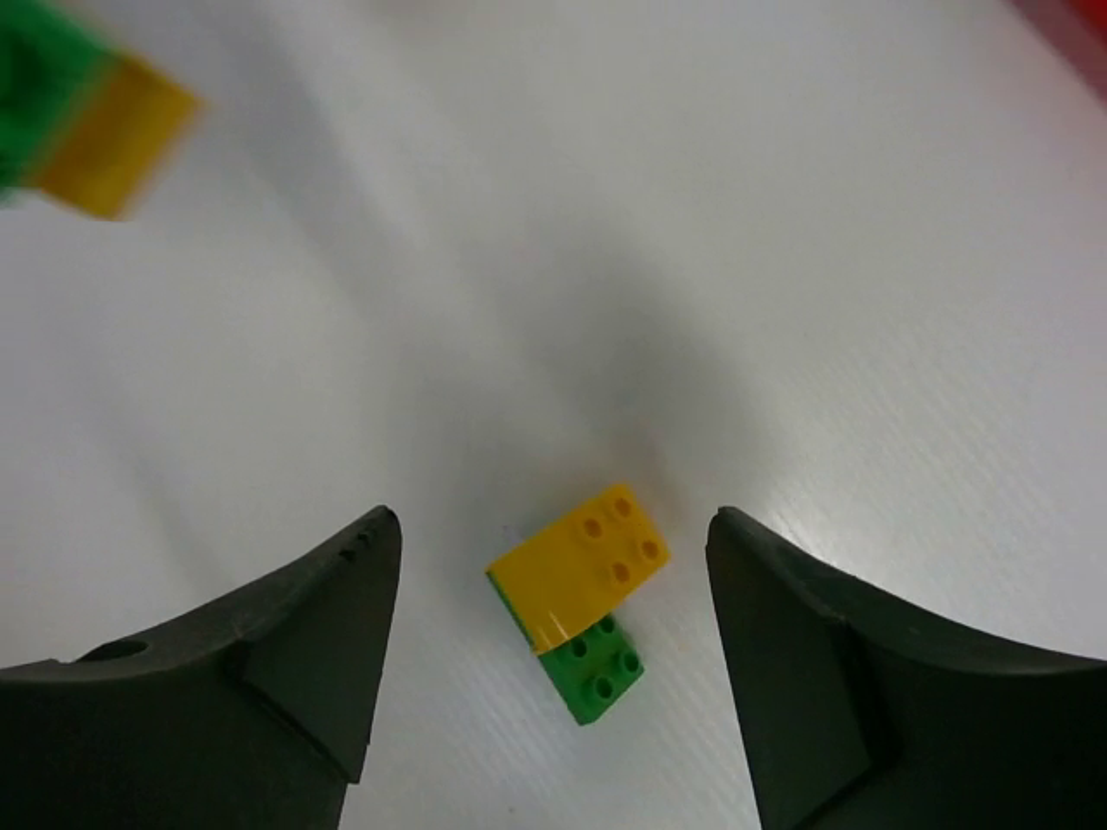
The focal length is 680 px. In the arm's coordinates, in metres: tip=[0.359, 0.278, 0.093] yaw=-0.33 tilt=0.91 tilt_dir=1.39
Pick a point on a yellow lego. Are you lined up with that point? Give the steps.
Yellow lego: pixel (566, 578)
Spot straight below the gripper: (594, 504)
Error right in the image ~ -0.006 m
Error up in the image ~ -0.021 m
Image right, in the arm's axes = (cos(yaw), sin(yaw)) = (cos(-0.33), sin(-0.33)) = (0.946, -0.324)
Image up, in the arm's axes = (-sin(yaw), cos(yaw)) = (0.324, 0.946)
Move = error right * image right + error up * image up = -0.006 * (0.946, -0.324) + (-0.021) * (0.324, 0.946) = (-0.012, -0.018) m
Target = tip + move = (0.359, 0.278) + (-0.012, -0.018) = (0.347, 0.260) m
Distance to move = sqrt((-0.012)**2 + (-0.018)**2) = 0.022 m
Lined up (within 0.02 m)? 0.022 >= 0.02, so no
